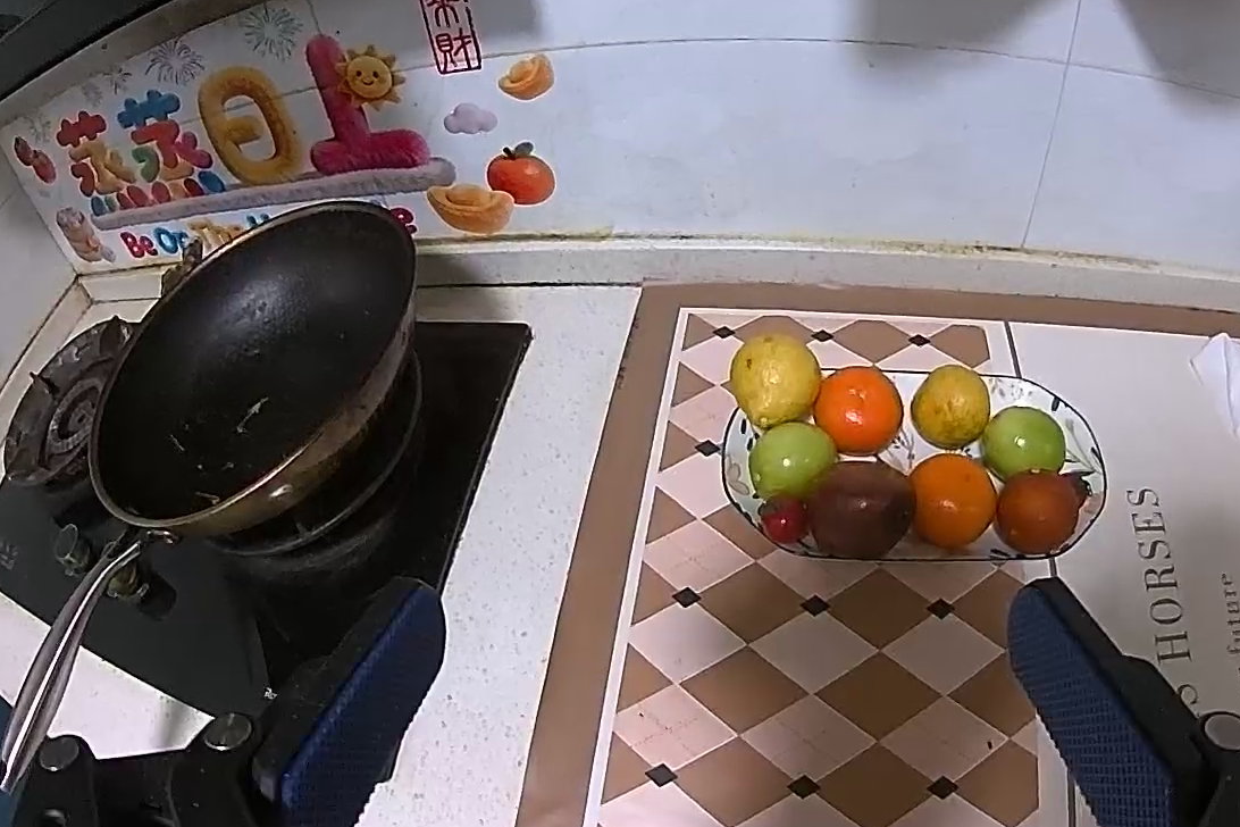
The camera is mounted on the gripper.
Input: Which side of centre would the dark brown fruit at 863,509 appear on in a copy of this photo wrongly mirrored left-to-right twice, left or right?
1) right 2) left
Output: 1) right
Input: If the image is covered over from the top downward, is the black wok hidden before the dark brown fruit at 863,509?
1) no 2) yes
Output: 2) yes
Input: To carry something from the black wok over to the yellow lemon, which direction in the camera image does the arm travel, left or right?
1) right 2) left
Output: 1) right
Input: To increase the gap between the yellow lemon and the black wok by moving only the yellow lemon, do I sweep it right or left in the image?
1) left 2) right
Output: 2) right
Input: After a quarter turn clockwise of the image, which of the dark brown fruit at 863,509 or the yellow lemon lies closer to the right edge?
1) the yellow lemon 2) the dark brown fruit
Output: 1) the yellow lemon
